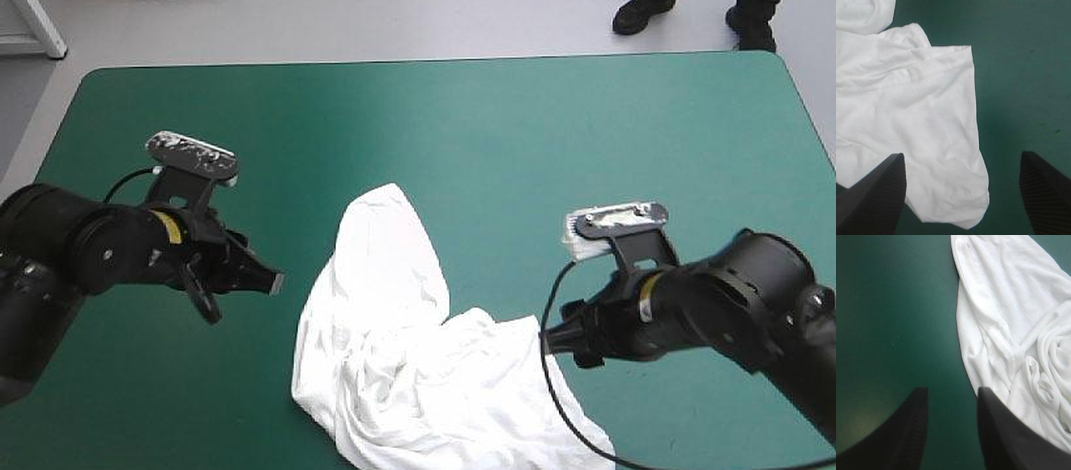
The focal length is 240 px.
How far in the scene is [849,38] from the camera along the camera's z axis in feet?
0.953

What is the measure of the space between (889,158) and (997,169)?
0.659 feet

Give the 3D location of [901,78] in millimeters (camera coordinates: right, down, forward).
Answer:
(-63, -48, 296)

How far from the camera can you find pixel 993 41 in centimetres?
28.6

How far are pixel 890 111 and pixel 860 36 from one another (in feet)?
0.317

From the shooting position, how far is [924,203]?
11.22 inches

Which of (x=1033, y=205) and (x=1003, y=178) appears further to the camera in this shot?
(x=1003, y=178)

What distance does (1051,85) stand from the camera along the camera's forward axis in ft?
0.920

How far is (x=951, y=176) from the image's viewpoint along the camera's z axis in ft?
0.942

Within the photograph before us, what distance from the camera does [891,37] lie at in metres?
0.297

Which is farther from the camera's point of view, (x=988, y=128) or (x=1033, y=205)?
(x=988, y=128)

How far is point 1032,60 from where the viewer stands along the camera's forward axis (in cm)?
28.2

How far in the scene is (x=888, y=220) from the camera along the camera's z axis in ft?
0.328

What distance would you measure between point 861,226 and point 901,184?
0.041 m

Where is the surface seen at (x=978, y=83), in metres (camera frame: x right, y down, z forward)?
(0.031, -0.041, 0.290)

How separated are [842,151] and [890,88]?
3.69 inches

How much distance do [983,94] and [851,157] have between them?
174mm

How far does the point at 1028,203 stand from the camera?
4.38 inches

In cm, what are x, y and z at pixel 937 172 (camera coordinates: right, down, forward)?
(-1.9, 6.4, 28.9)

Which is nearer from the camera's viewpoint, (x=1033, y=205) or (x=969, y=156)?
(x=1033, y=205)

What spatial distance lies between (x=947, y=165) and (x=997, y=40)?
6.31 inches
